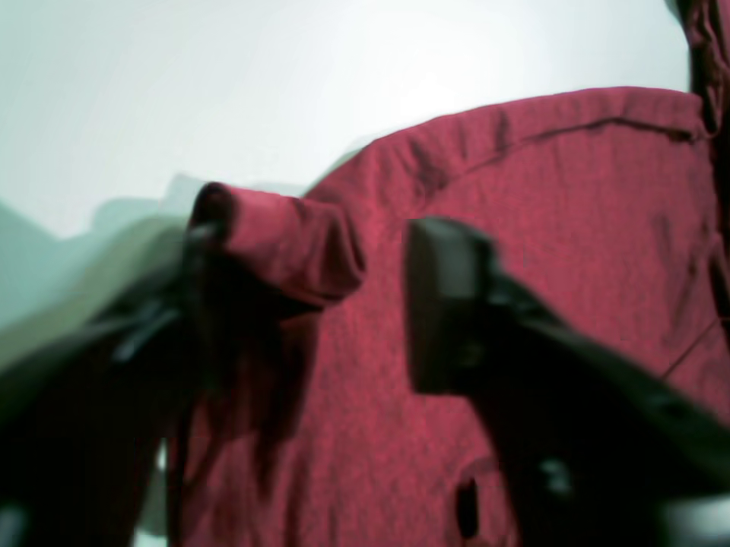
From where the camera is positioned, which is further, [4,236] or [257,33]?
[257,33]

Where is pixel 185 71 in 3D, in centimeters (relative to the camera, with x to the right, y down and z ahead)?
(-5.8, -6.6, 13.1)

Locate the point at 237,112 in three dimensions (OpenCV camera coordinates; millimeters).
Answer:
(-44, -55, 140)

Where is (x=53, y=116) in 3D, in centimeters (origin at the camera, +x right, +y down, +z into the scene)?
(-8.8, -4.4, 11.0)

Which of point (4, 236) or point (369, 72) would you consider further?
point (369, 72)

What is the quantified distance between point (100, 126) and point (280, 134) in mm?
57

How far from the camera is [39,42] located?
0.356 feet

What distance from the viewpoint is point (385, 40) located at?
17.7cm

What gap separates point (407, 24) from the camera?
0.184 meters

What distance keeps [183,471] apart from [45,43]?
13.3 cm

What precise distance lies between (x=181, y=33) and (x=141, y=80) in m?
0.022

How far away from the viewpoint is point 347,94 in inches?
6.47

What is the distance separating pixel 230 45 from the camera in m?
0.139

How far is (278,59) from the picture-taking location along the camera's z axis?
0.150m

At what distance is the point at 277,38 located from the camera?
150 millimetres

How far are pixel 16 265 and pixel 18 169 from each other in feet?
0.087

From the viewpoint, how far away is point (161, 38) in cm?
12.7

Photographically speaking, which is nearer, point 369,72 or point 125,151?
point 125,151

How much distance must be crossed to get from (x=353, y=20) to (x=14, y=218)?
0.141 metres

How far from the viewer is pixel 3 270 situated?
0.103 meters

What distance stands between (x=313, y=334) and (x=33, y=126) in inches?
4.04
